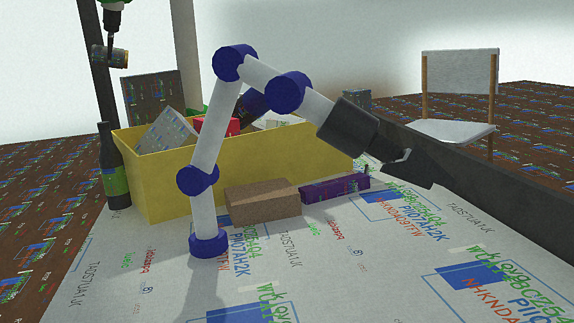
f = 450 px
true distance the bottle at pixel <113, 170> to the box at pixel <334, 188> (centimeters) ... 56.7
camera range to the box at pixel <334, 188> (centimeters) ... 112.4
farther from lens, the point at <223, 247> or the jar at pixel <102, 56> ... jar at pixel <102, 56>
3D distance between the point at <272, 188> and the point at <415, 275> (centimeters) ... 42.8
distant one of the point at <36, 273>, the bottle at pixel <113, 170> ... point at <36, 273>
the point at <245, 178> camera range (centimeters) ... 116.9
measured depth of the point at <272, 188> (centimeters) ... 108.2
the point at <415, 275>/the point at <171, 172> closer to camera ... point at <415, 275>
